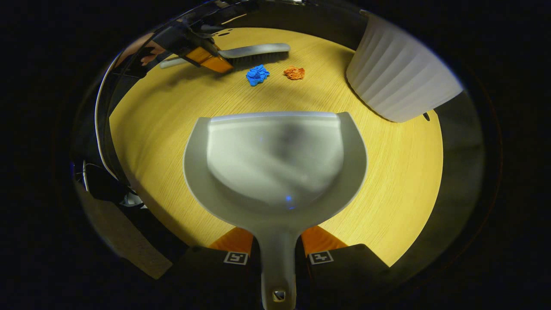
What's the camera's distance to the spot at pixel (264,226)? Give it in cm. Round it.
11 cm, roughly.
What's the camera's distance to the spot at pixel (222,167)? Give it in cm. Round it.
17 cm, roughly.
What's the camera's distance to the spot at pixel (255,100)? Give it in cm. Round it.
21 cm, roughly.
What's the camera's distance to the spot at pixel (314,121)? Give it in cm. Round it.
17 cm, roughly.
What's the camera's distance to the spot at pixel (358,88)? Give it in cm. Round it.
19 cm, roughly.
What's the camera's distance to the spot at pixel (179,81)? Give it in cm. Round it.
23 cm, roughly.
